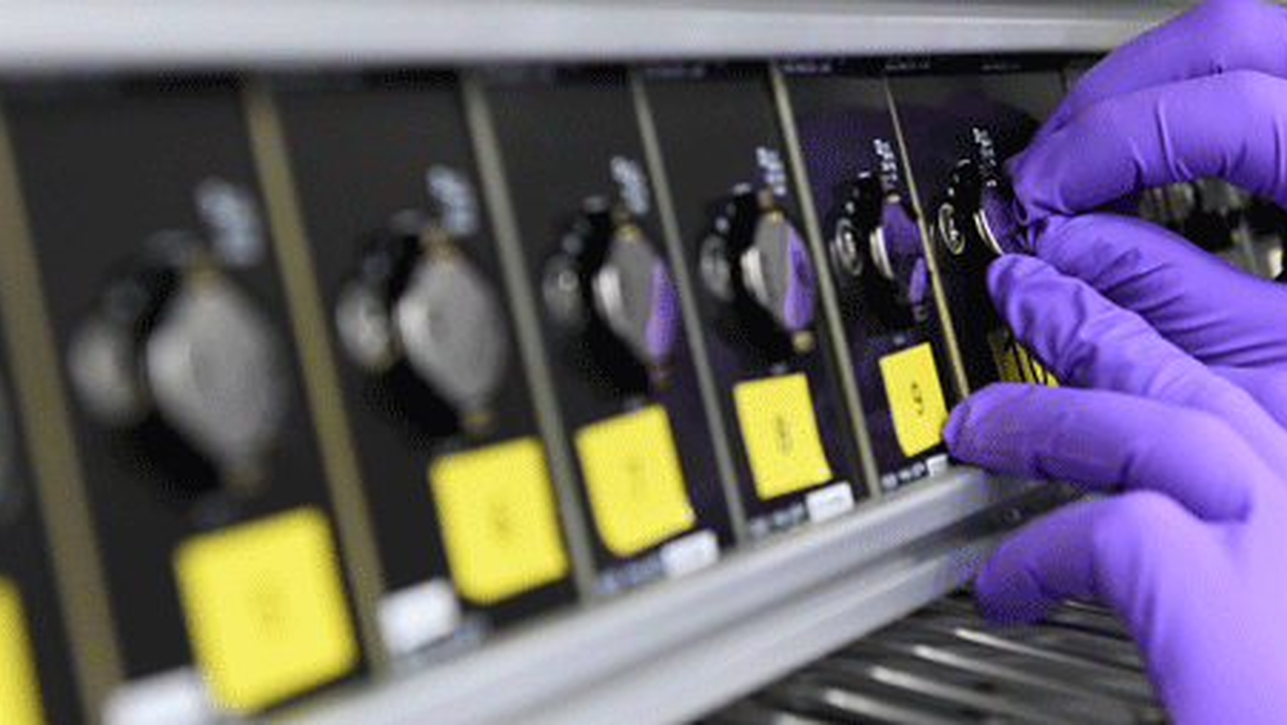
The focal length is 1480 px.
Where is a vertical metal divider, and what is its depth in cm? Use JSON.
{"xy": [315, 361], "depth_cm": 27.9}
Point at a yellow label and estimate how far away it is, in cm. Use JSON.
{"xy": [497, 520], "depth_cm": 30.3}
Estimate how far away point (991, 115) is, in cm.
45.3
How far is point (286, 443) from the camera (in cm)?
27.2
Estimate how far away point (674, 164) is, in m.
0.354
